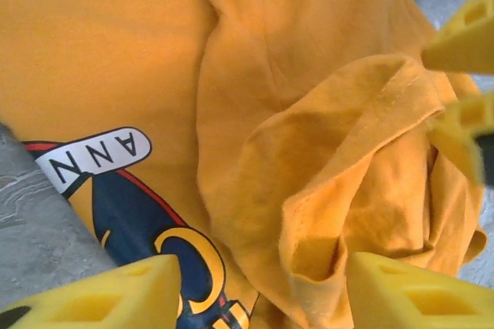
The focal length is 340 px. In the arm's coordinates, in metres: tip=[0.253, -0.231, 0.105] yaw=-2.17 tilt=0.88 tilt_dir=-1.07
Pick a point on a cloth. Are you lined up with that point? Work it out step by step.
Cloth: pixel (225, 98)
Spot straight below the gripper: (185, 264)
Gap right in the picture ≈ 0.018 m
Gap up in the picture ≈ 0.089 m
Picture right, in the arm's axes = (cos(yaw), sin(yaw)) = (cos(-2.17), sin(-2.17)) = (-0.564, -0.826)
Picture up, in the arm's axes = (-sin(yaw), cos(yaw)) = (0.826, -0.564)
Move = gap right × picture right + gap up × picture up = 0.018 × (-0.564, -0.826) + 0.089 × (0.826, -0.564) = (0.063, -0.065) m
Target = tip + move = (0.253, -0.231) + (0.063, -0.065) = (0.316, -0.296) m
Length of the move = √(0.063² + (-0.065)²) = 0.091 m
Lined up (within 0.02 m)? 0.091 ≥ 0.02, so no
